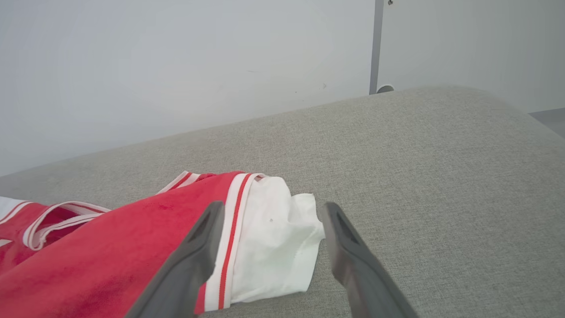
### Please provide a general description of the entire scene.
A red and white piece of fabric lies loosely on a large grey surface, with its white end between the two dark fingers of a gripper. Behind the surface is a plain, pale background crossed by a narrow grey vertical strip.

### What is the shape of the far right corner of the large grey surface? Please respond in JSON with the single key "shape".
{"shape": "rounded"}

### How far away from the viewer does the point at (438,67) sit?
620 mm

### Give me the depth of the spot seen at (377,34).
533 mm

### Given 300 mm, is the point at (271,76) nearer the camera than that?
no

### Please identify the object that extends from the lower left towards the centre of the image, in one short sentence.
It is a piece of red and white fabric.

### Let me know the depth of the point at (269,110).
576 mm

